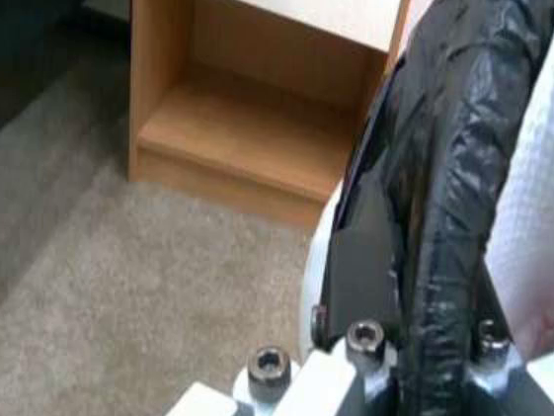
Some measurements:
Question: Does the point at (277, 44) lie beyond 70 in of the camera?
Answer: no

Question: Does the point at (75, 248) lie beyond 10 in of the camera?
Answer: yes

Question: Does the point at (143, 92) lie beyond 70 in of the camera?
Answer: no

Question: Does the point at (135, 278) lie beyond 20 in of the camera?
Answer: yes

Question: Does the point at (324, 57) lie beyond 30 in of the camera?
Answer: yes

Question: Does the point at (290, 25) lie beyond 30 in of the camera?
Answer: yes

